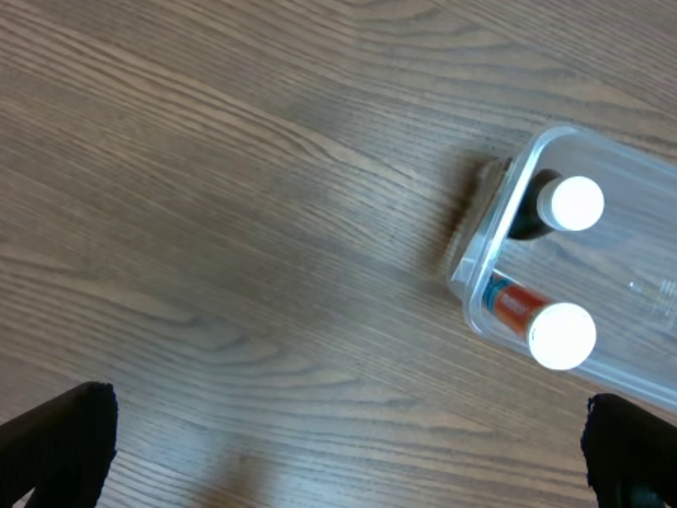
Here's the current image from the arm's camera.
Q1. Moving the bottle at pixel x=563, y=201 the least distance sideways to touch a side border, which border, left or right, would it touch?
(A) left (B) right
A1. (B) right

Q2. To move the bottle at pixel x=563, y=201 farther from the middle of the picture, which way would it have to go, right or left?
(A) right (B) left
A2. (A) right

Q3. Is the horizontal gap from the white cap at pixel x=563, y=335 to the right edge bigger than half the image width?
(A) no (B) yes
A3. (A) no

